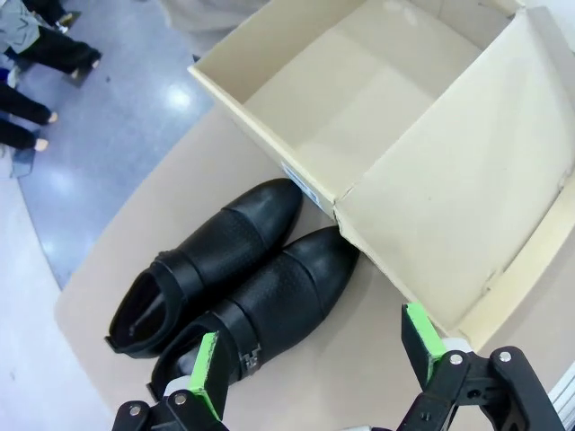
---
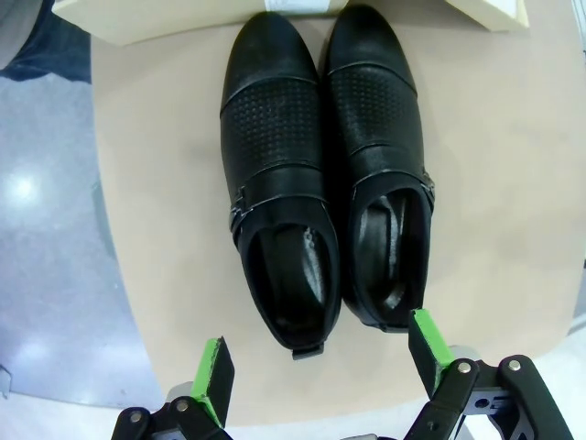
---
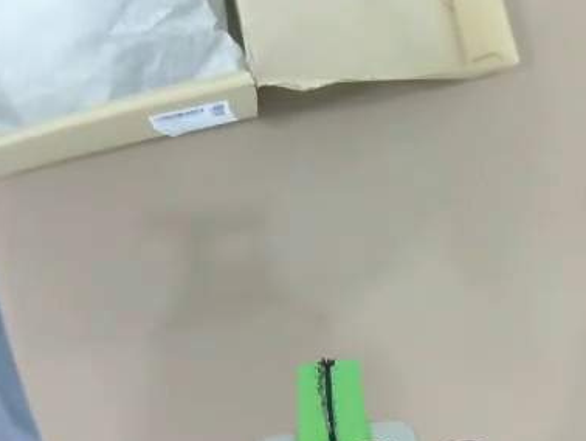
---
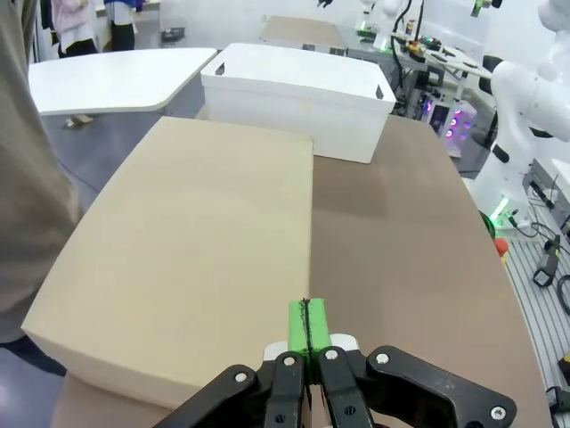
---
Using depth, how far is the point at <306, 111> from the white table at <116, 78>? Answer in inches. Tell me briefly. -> It's about 29.4 inches.
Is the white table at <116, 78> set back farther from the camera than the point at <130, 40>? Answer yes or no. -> no
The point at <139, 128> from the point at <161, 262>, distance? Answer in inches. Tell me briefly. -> Somewhere around 101.7 inches.
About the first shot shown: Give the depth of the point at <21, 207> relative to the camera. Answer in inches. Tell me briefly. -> The camera is 64.4 inches from the point at <21, 207>.
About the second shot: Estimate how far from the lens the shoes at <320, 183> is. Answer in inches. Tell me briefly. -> About 8.5 inches.
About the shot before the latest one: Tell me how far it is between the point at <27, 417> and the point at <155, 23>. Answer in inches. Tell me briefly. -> 49.7 inches
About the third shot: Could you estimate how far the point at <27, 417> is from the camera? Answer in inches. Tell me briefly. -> Approximately 49.8 inches.
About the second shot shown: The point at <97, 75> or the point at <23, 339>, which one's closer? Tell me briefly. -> The nearer one is the point at <97, 75>.
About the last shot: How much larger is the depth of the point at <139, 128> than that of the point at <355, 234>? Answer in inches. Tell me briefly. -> About 74.9 inches.
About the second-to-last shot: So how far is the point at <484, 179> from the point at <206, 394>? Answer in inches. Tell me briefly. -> ~11.2 inches
